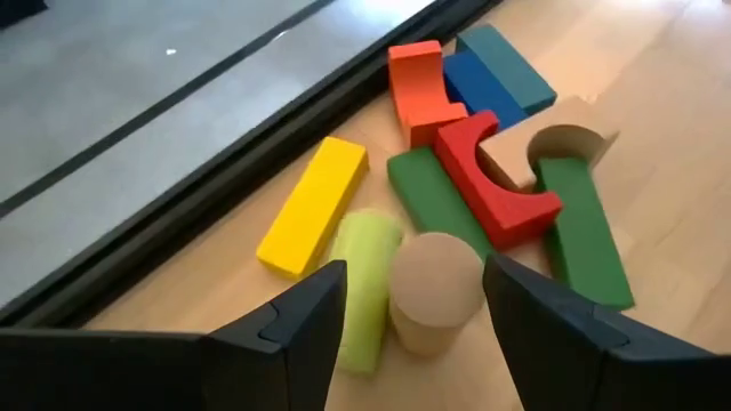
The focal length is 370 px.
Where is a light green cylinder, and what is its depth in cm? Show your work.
Position in the image: (369, 238)
Edge pixels: (343, 369), (373, 210)
Apparent size = sqrt((373 - 343)^2 + (369 - 210)^2) = 162 px
True size: about 6.5 cm
Distance from the camera = focal length * true size / apparent size = 370 * 6.5 / 162 = 14.8 cm
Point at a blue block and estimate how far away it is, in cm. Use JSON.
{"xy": [475, 89], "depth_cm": 21.3}
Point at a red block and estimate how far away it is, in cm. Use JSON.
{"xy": [514, 215], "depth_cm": 15.6}
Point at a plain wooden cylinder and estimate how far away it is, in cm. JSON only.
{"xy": [435, 284], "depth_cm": 11.2}
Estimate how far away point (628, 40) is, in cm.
24.2
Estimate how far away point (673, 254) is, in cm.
17.2
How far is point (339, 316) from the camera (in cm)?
9.3
